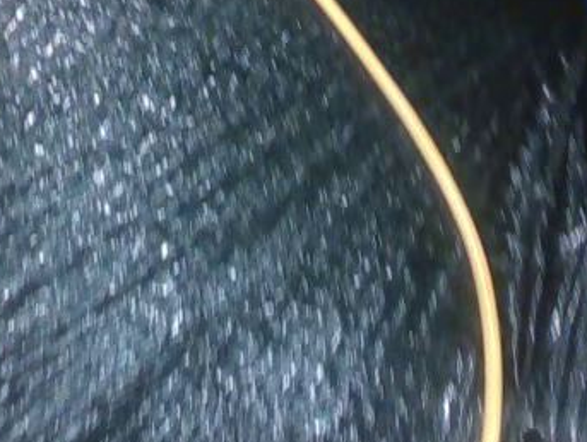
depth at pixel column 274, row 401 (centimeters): 39
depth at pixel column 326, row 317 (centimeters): 40
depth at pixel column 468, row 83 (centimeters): 42
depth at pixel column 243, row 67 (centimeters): 41
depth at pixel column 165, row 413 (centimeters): 38
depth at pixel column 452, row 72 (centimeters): 43
